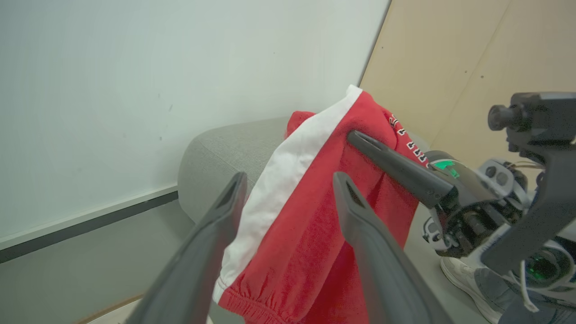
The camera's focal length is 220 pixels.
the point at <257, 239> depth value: 190 mm.
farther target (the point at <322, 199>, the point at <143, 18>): The point at <143, 18>.
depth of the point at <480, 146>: 1268 mm.
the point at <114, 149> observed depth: 558 mm.
